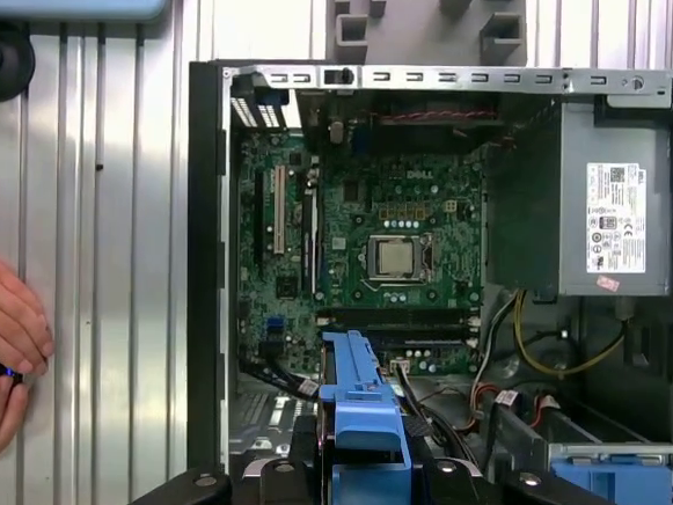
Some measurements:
> Give me the depth of the surface at [298, 459]. (in m)
approx. 0.120 m
> Estimate depth: the blue rail located at [359, 411]. (in m)
approx. 0.131 m
> checking depth order, the surface at [364, 485] or the blue bracket located at [608, 485] nearer the camera?
the surface at [364, 485]
> Estimate the distance between the camera and the surface at [489, 5]. (in m)
approx. 0.481 m
> Where along the depth axis is the surface at [58, 269], counting from the camera, in m?
approx. 0.478 m
> So how far away from us is the surface at [370, 90] in this picture, in m?
approx. 0.313 m
> Can you tell how far the surface at [248, 314] is from the camera, in m?
approx. 0.458 m
